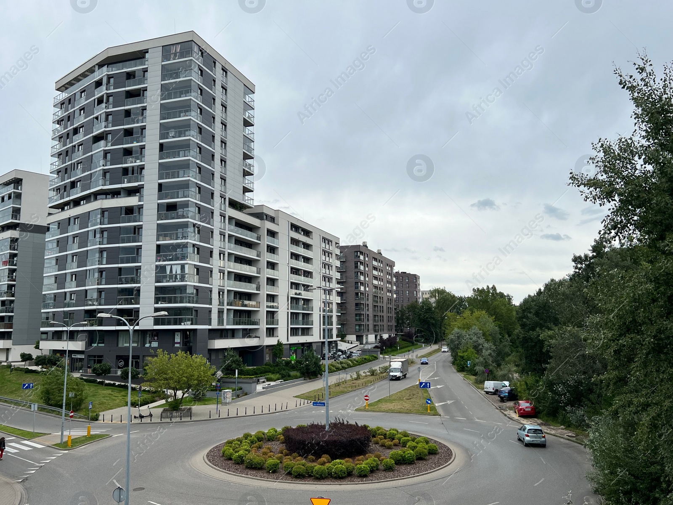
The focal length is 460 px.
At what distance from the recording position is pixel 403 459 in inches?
948

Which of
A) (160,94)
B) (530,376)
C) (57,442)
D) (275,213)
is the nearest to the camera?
(57,442)

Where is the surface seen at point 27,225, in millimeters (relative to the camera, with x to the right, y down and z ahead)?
(-53002, -4661, 79750)

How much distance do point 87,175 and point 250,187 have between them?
898 inches

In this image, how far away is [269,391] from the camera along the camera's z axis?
5525cm

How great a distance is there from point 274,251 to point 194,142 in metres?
24.1

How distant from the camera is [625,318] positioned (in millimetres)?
11453

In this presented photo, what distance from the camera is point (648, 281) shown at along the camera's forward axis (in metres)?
11.0

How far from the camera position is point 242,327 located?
222 feet

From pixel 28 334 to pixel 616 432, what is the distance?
84.9 metres

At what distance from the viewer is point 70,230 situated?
64812 millimetres

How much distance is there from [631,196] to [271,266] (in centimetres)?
6619

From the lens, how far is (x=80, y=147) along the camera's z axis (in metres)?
67.0

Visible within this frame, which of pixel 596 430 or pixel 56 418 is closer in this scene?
pixel 596 430

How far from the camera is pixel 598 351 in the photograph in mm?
13297

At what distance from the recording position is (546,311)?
53.0m

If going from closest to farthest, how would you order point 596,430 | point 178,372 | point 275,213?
point 596,430 → point 178,372 → point 275,213

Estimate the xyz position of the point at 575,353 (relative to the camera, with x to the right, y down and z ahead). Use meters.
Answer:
(16.53, 6.98, 32.16)

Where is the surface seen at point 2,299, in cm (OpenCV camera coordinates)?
(-5572, 776, 7750)

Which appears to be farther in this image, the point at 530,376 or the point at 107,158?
the point at 107,158

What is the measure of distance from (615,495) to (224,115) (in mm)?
64490

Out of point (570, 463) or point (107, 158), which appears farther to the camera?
point (107, 158)

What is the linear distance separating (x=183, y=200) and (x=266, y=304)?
2270 centimetres
